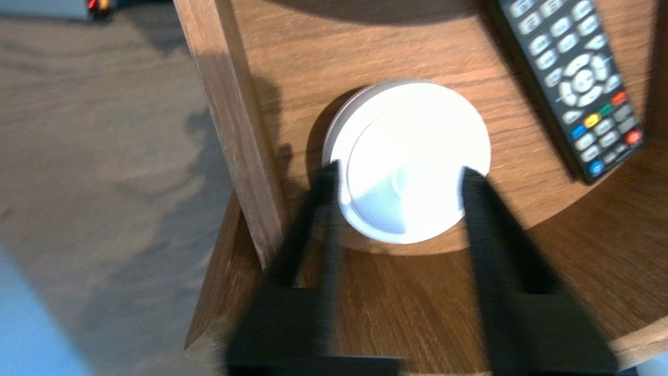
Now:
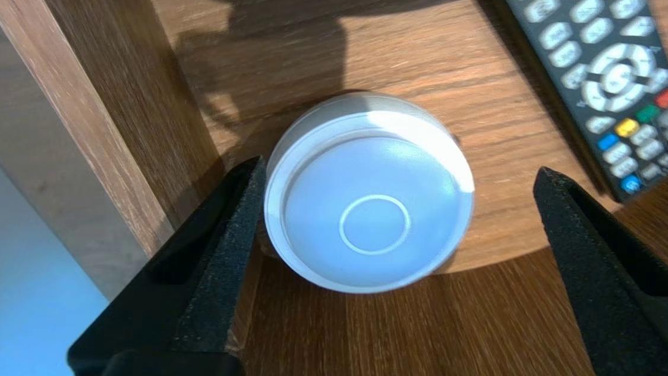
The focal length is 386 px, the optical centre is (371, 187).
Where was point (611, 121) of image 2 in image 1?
[580, 114]
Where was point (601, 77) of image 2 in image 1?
[572, 79]
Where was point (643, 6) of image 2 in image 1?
[598, 26]
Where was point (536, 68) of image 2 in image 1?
[525, 71]
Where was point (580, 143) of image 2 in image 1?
[557, 134]
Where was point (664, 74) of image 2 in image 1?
[615, 79]
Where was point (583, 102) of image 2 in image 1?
[560, 98]
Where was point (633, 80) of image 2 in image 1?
[594, 83]
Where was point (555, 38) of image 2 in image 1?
[539, 47]
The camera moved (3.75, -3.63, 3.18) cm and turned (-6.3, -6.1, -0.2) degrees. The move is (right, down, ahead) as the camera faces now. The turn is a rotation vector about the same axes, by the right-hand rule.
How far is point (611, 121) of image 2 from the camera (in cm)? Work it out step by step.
Match in image 1: (580, 114)
Lens distortion: small
Corrected for the turn = (580, 114) rotated by (6.3, 6.1, 0.2) degrees = (644, 63)
Parallax in y = 63 - 121 = -58 px
Pixels from centre = 63 - 187 = -124 px
Depth = (focal length · move down - pixels from centre · move ahead) / parallax = (386 · (-3.63) - (-124) · 3.18) / (-58) = (-1401.18 - (-394.32)) / (-58) = -1006.86 / (-58) = 17.4 cm
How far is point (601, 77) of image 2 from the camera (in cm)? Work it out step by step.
Match in image 1: (572, 79)
Lens distortion: small
Corrected for the turn = (572, 79) rotated by (6.3, 6.1, 0.2) degrees = (638, 23)
Parallax in y = 23 - 77 = -54 px
Pixels from centre = 23 - 187 = -164 px
Depth = (focal length · move down - pixels from centre · move ahead) / parallax = (386 · (-3.63) - (-164) · 3.18) / (-54) = (-1401.18 - (-521.52)) / (-54) = -879.66 / (-54) = 16.3 cm
